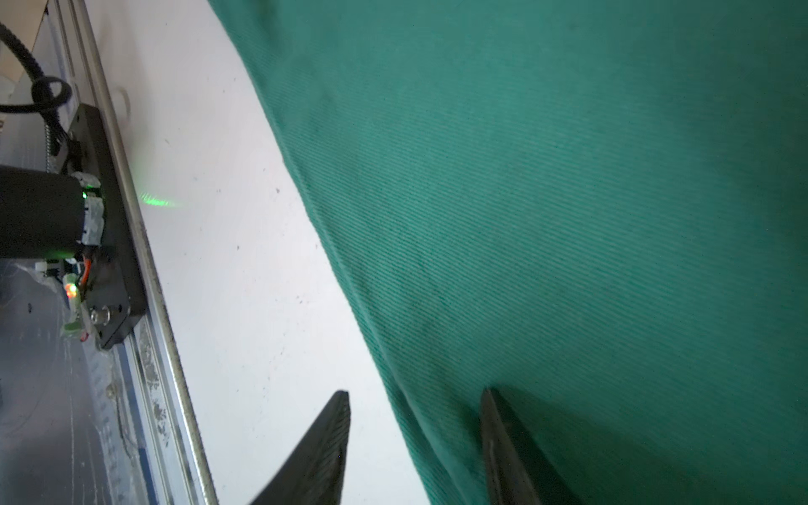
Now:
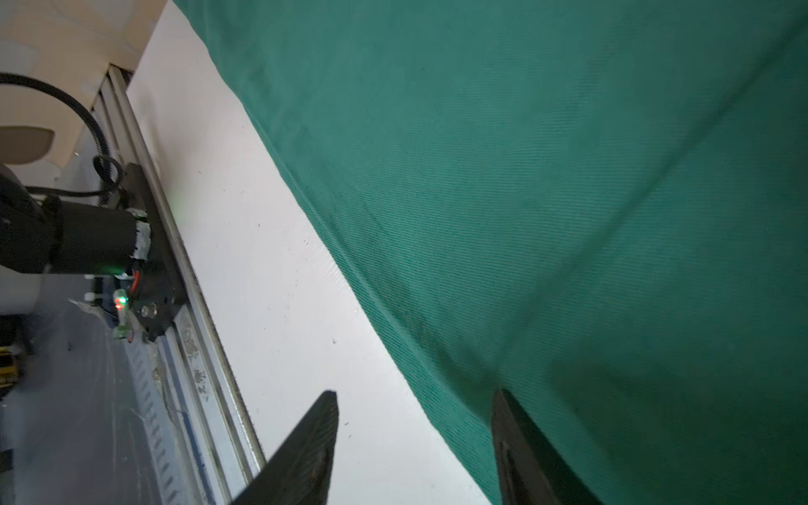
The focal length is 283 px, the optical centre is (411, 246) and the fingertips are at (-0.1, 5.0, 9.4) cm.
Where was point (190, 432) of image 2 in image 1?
[148, 475]
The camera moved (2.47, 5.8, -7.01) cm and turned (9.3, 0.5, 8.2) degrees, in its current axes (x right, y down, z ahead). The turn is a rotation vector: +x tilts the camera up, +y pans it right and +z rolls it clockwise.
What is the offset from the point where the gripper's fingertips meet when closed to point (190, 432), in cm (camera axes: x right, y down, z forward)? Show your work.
Match in image 1: (148, 475)
Lens distortion: small
Corrected for the turn = (148, 475) rotated by (-9.3, -0.5, -8.2) degrees = (140, 612)
Parallax in y = 612 - 432 = 180 px
Pixels from centre = 612 - 246 = 366 px
Depth = (focal length * move down - pixels from centre * move ahead) / parallax = (283 * 5.8 - 366 * (-7.01)) / 180 = (1641.4 - (-2565.66)) / 180 = 4207.06 / 180 = 23.4 cm
Right of the camera ≈ -18.3 cm
Down from the camera ≈ 14.5 cm
Offset = (right, down, depth) - fingertips = (-18.3, 14.5, 23.4) - (-0.1, 5.0, 9.4) = (-18.2, 9.5, 14.0) cm
Between the fingers? no
